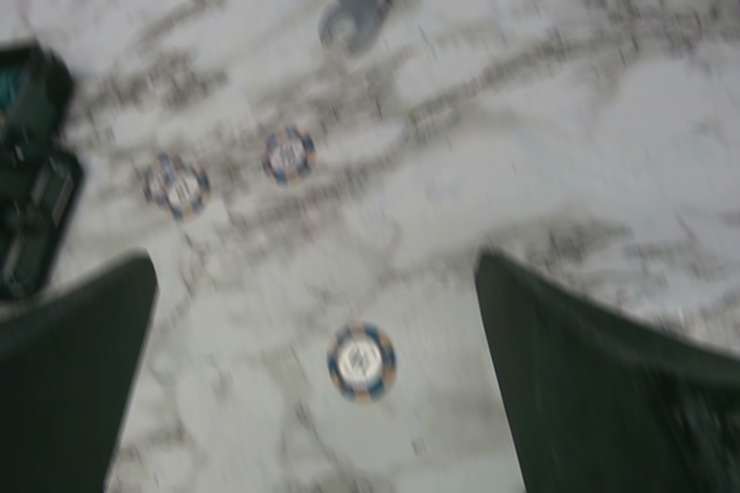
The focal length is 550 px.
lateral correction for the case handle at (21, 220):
Left.
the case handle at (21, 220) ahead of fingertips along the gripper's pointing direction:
7.8 in.
